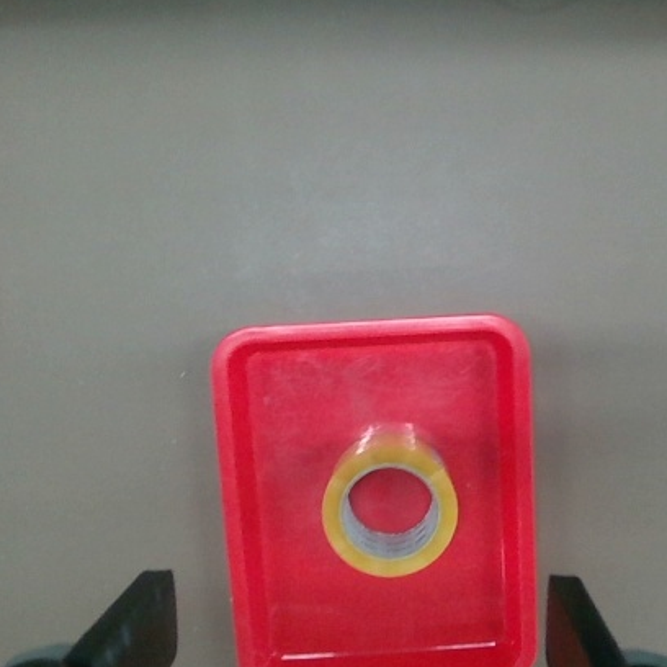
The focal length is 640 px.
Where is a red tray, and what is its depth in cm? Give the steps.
Pixel: (327, 628)
Edge pixels: (225, 516), (532, 499)
Size in the image = √((532 − 225)² + (516 − 499)²) = 307 px
Actual size ≈ 26.4 cm
Distance from the camera = focal length × actual size ÷ size in the image = 640 × 26.4 ÷ 307 = 55.0 cm
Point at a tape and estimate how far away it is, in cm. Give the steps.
Pixel: (389, 555)
Edge pixels: (389, 434), (389, 576)
Size in the image = 576 − 434 = 142 px
Actual size ≈ 11.7 cm
Distance from the camera = focal length × actual size ÷ size in the image = 640 × 11.7 ÷ 142 = 52.7 cm
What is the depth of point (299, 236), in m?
0.541
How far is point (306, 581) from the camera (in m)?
0.575
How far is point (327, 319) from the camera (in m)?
0.550
